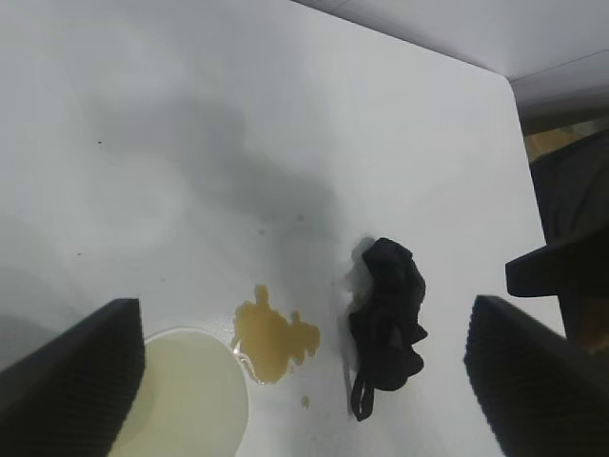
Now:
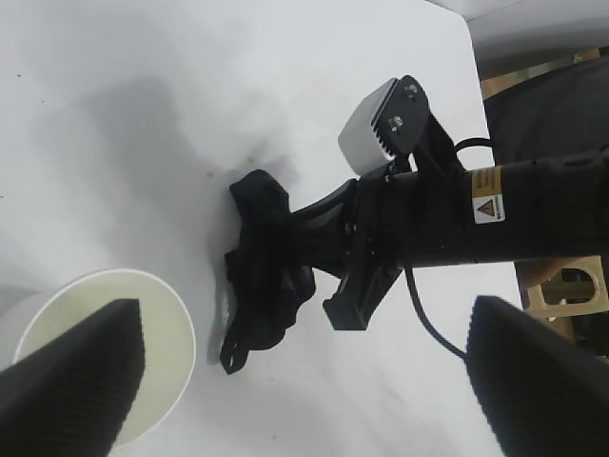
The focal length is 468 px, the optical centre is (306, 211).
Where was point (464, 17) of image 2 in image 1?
[508, 78]
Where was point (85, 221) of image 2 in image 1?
[147, 277]
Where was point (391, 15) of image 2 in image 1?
[436, 79]
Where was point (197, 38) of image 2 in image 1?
[256, 106]
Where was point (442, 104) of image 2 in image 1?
[487, 163]
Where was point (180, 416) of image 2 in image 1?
out of view
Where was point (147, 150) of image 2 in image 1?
[207, 210]
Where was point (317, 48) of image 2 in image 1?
[365, 112]
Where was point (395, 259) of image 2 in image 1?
moved
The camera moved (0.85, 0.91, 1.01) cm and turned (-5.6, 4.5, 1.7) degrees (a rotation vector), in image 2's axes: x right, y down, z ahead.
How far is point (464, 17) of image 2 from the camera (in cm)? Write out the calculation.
In image 1: (508, 78)
Lens distortion: small
Corrected for the turn = (508, 78) rotated by (5.6, -4.5, -1.7) degrees = (467, 26)
Disparity in y = 26 − 17 = 9 px, too small to triangulate
Estimated depth ≈ 70.8 cm
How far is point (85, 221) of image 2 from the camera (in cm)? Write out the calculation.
In image 1: (147, 277)
Lens distortion: small
Corrected for the turn = (147, 277) rotated by (5.6, -4.5, -1.7) degrees = (108, 237)
Disparity in x = 108 − 85 = 23 px
Pixels from centre = 108 − 306 = -198 px
Depth = (focal length × move right − pixels from centre × move ahead) ÷ disparity = (468 × 0.85 − (-198) × 1.01) ÷ 23 = (397.8 − (-199.98)) ÷ 23 = 597.78 ÷ 23 = 26.0 cm
